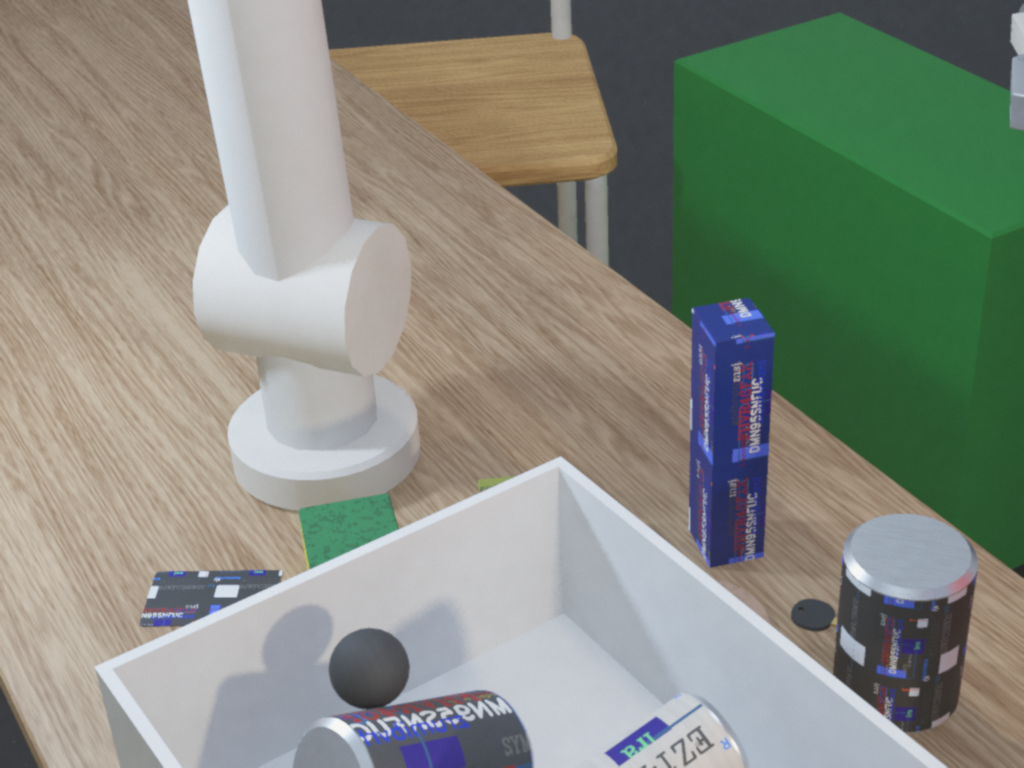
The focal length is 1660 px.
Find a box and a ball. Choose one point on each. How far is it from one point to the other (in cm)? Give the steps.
Box: at (729, 430), depth ≈ 103.4 cm
Ball: at (369, 668), depth ≈ 85.9 cm
Difference in the image plane ≈ 24.0 cm
Depth difference = 103.4 - 85.9 = 17.5 cm
Total distance = √(difference in the image plane² + depth difference²) = √(24.0² + 17.5²) = 29.7 cm
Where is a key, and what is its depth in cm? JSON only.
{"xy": [813, 615], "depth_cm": 104.6}
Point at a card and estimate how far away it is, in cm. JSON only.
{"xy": [200, 594], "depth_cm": 109.4}
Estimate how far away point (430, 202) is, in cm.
154.1
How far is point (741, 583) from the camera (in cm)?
108.0
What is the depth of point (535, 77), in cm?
224.9
